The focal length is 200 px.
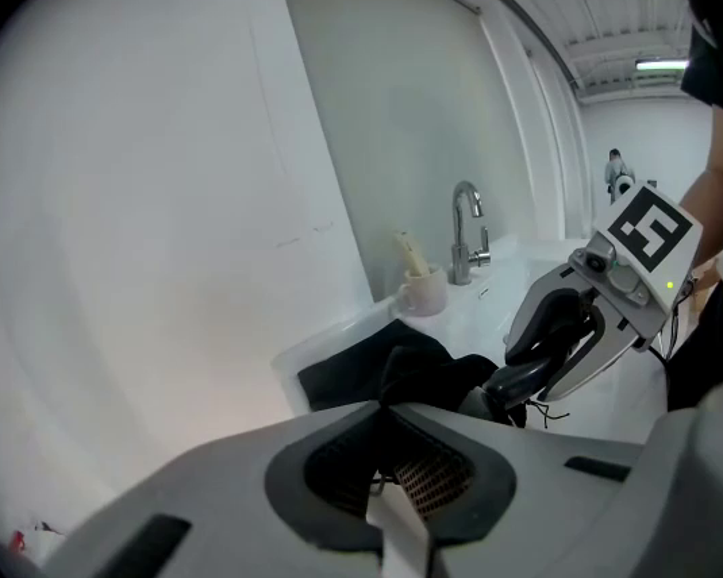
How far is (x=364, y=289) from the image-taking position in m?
0.434

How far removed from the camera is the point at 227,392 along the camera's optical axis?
12.86 inches

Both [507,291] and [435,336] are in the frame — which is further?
[507,291]

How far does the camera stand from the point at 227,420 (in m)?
0.328

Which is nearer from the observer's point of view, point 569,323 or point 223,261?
point 569,323

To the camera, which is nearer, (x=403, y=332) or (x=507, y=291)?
(x=403, y=332)

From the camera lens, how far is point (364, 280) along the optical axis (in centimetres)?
43.1

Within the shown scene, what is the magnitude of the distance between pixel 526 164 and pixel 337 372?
179.1 centimetres

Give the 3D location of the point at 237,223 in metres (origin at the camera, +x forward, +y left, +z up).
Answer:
(0.311, 0.207, 0.110)

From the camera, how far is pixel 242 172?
0.301 metres

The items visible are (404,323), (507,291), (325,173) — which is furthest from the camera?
(507,291)

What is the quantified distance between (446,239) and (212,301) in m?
0.752

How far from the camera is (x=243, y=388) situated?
13.35 inches

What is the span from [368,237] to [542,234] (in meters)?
1.517

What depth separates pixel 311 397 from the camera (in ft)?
0.946

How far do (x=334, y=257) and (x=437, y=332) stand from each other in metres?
0.261

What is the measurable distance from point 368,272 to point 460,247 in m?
0.265

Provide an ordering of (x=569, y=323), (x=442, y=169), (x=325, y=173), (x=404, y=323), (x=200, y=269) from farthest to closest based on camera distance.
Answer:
(x=442, y=169) > (x=404, y=323) > (x=325, y=173) > (x=200, y=269) > (x=569, y=323)

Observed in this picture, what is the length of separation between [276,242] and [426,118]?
0.759 metres

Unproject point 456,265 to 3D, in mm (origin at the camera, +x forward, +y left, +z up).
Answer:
(502, -248, 65)

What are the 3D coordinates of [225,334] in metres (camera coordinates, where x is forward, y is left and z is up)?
(0.320, 0.239, -0.075)

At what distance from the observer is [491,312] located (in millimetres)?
492

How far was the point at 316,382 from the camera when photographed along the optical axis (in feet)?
1.043
